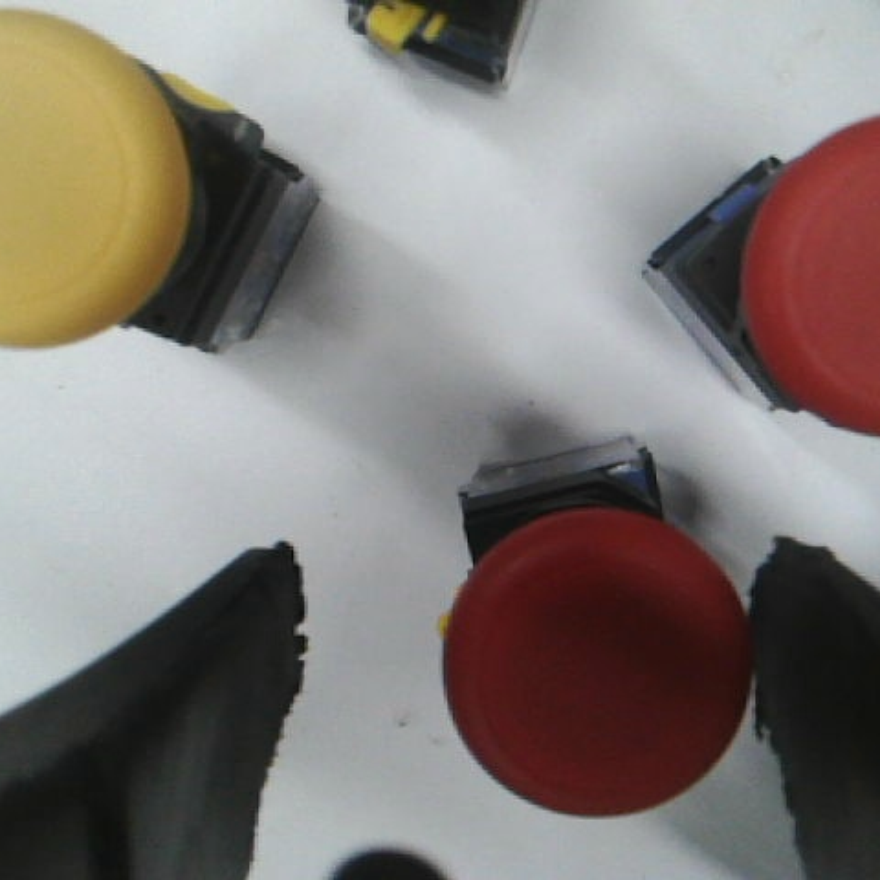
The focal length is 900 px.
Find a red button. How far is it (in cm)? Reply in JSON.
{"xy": [596, 657], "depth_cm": 10.8}
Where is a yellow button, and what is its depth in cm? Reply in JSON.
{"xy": [52, 175], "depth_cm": 10.1}
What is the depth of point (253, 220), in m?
0.146
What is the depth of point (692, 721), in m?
0.109
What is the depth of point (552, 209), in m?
0.178
